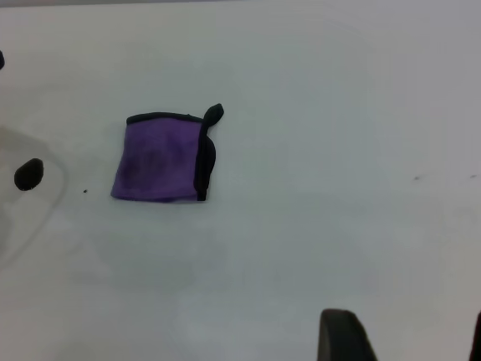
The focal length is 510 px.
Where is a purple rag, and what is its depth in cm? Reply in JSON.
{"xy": [168, 159], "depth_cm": 60.4}
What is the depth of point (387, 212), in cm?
54.2
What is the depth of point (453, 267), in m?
0.506
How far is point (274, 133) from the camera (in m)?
0.606
